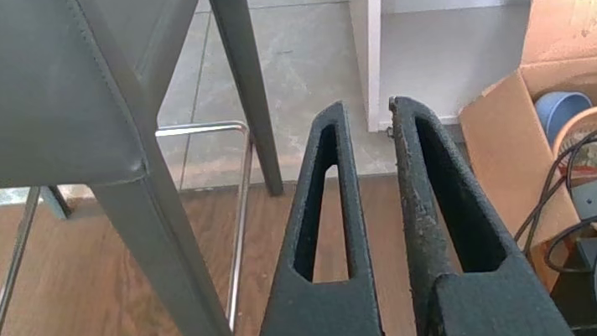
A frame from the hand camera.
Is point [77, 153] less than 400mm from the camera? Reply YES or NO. YES
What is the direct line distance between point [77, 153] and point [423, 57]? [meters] about 0.816m
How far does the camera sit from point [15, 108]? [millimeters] about 290mm
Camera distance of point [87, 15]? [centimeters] about 25.8cm
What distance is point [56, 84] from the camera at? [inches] about 10.9in
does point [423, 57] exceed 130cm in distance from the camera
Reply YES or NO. NO
